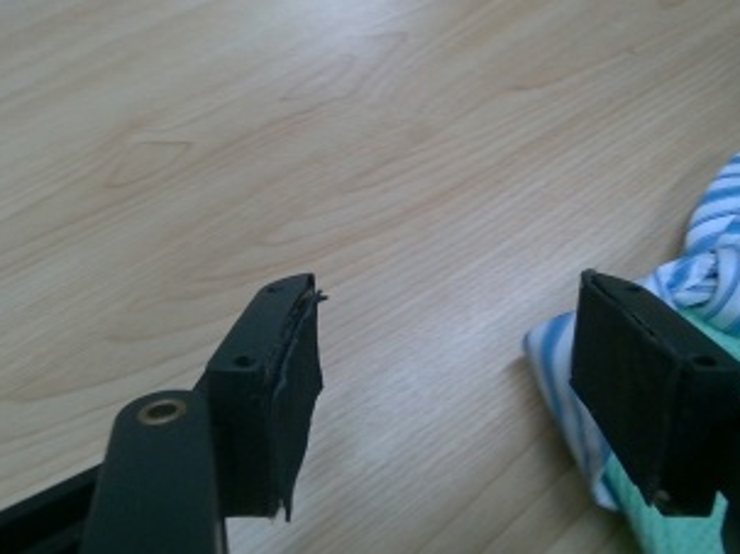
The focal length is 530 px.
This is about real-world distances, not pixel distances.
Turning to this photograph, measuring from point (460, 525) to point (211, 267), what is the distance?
0.108 meters

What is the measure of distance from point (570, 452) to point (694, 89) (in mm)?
161

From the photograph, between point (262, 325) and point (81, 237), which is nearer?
point (262, 325)

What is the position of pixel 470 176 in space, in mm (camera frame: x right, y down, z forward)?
(36, -36, 190)

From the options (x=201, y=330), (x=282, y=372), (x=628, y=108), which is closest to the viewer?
(x=282, y=372)

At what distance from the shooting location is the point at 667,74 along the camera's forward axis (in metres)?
0.214

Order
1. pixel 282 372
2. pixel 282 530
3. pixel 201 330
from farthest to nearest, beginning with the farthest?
pixel 201 330 → pixel 282 530 → pixel 282 372

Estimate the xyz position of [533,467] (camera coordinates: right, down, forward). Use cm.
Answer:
(4.6, 5.4, 14.6)

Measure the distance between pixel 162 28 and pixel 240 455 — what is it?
20.4cm

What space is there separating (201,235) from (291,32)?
0.099 meters

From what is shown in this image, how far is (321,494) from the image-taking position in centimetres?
14.3

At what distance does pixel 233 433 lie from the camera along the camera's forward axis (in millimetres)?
73

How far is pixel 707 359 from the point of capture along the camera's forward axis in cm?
7.0

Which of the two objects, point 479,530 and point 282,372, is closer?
point 282,372

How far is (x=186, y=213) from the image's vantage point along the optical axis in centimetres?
18.1

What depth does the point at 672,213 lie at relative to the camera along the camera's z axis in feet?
0.604

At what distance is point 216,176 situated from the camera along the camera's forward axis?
188 millimetres

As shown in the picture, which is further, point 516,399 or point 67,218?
point 67,218

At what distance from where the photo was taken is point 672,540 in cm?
11.7

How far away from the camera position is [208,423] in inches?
2.64

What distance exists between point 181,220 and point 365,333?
73 mm

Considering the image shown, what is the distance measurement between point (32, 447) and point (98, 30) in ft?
0.536

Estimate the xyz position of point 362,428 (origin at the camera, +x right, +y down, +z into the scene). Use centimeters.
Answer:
(-0.2, 4.3, 15.1)
